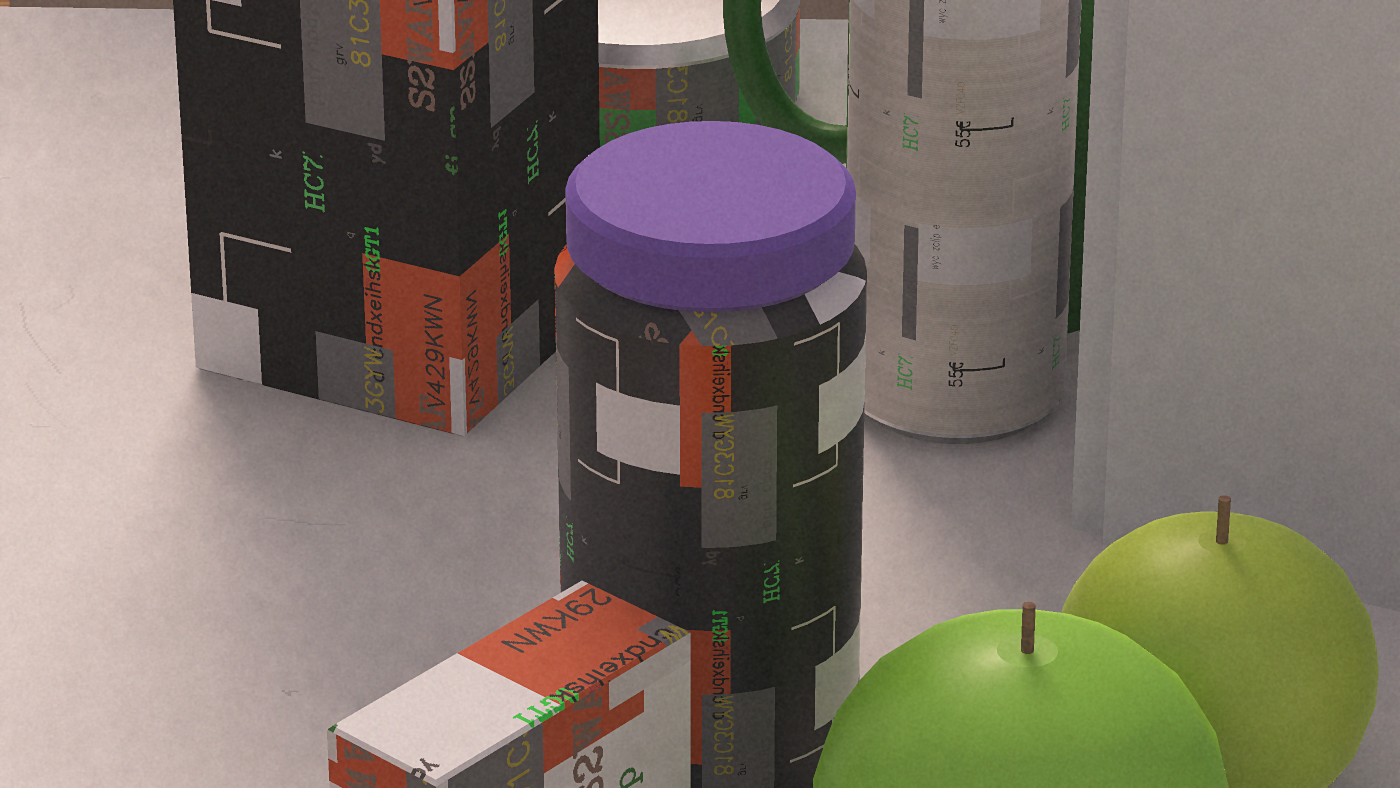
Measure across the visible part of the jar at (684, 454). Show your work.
True size ~ 6.1 cm
Endpoints: (558, 454), (863, 454)
Size in the image = 863 - 558 = 305 px
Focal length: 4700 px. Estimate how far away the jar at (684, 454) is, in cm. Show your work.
Distance = focal length * true size / size in the image = 4700 * 6.1 / 305 = 94.0 cm
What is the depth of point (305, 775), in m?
0.991
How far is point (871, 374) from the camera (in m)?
1.109
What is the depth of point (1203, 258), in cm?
102.6
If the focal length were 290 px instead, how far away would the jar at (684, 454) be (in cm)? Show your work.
Distance = focal length * true size / size in the image = 290 * 6.1 / 305 = 5.8 cm
